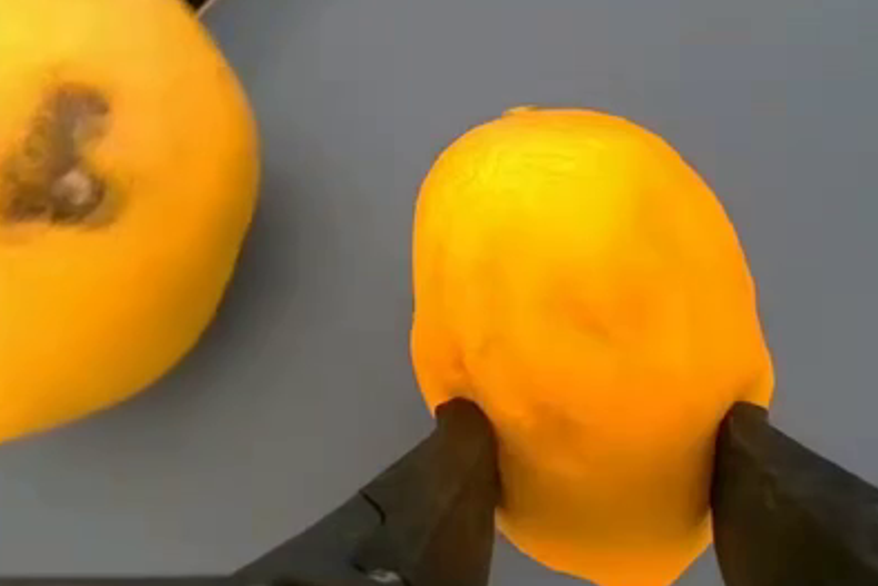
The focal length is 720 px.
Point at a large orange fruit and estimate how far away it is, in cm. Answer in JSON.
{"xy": [589, 321], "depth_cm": 9.5}
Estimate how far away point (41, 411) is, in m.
0.124
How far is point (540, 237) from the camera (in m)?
0.096
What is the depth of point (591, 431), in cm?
9.7
